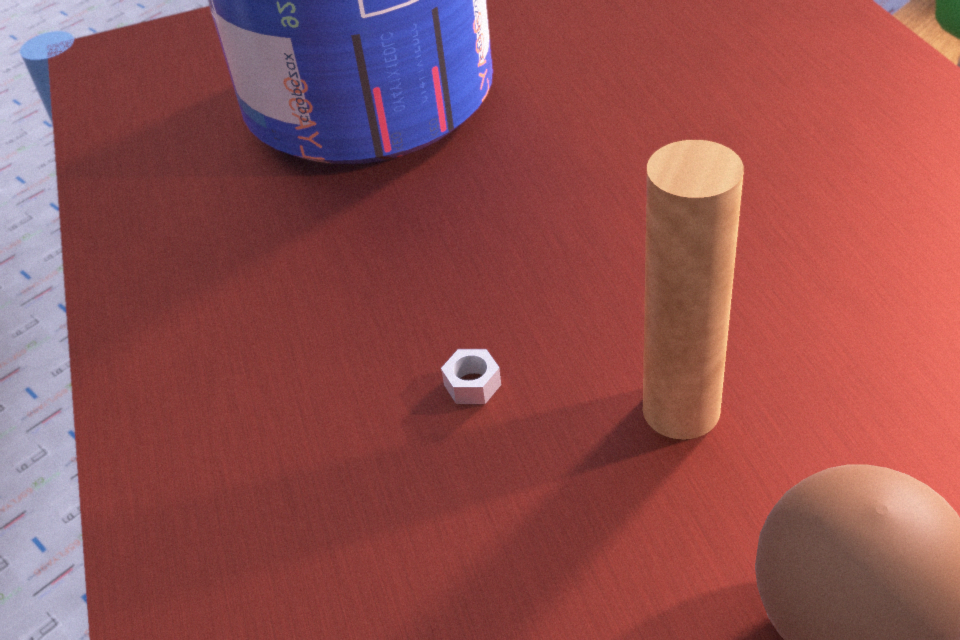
Who's closer to the camera, the cylinder at pixel x=688, y=283 or the nut at pixel x=468, y=366? Use a full sentence. -> Of the cylinder at pixel x=688, y=283 and the nut at pixel x=468, y=366, the one in front from the camera's view is the cylinder.
Seen from the camera, which is farther off, the spot at pixel x=940, y=425 or the spot at pixel x=872, y=573? Use a full sentence. -> Checking the spot at pixel x=940, y=425 against the spot at pixel x=872, y=573, the farther from the camera turns out to be the spot at pixel x=940, y=425.
Give me the depth of the ball at pixel x=861, y=559. No need to be exact. Use a full sentence. -> Looking through the camera, the ball at pixel x=861, y=559 is about 7in away.
How far does the camera sit from the spot at pixel x=680, y=562? No need to be exact. Use a full sentence. -> The z-distance from the camera to the spot at pixel x=680, y=562 is 9in.
At what distance from the camera does the spot at pixel x=904, y=389 appear? No need to be exact. Use a full sentence. -> By my estimate, the spot at pixel x=904, y=389 is 10in from the camera.
Please report the distance between the lens and the spot at pixel x=368, y=433. No need to be exact. Use a full sentence. -> The spot at pixel x=368, y=433 lies at roughly 11in from the camera.
Looking at this photo, what's the depth of the spot at pixel x=611, y=237? No need to be exact. Use a full sentence. -> Relative to the camera, the spot at pixel x=611, y=237 sits at a depth of 12in.
